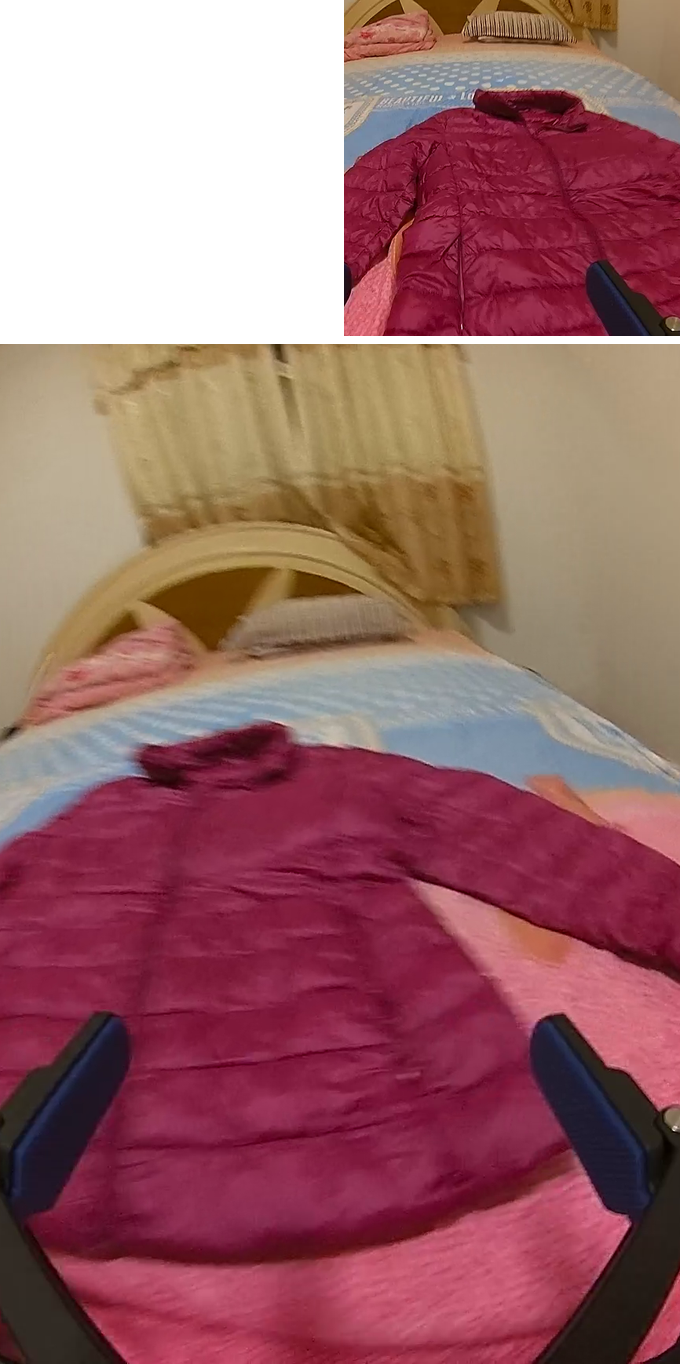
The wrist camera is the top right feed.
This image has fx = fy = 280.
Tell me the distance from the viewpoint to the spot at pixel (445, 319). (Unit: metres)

I'd estimate 0.21 m.

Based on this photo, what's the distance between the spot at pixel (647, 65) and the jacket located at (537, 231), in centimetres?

approx 213 cm

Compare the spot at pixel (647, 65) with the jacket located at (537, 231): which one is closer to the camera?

The jacket located at (537, 231), it seems.

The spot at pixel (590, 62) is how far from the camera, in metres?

Close to 1.16 m.

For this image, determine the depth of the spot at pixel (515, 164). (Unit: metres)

Depth: 0.42 m.

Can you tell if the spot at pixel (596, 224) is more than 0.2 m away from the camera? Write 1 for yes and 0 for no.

1

